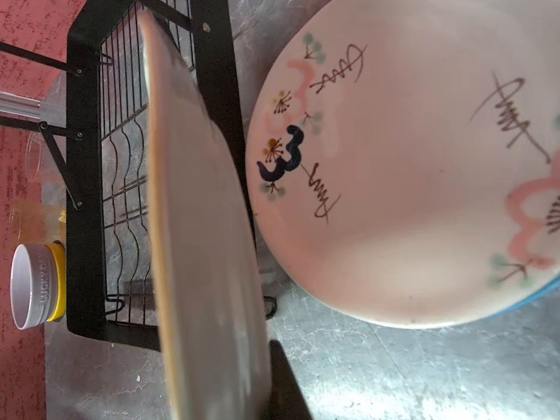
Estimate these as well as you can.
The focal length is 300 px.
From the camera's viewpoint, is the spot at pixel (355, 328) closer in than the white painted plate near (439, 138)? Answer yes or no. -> No.
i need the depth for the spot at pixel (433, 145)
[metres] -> 0.188
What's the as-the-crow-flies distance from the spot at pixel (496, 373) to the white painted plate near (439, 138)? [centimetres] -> 12.3
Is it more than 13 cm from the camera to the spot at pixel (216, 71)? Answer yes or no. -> Yes.
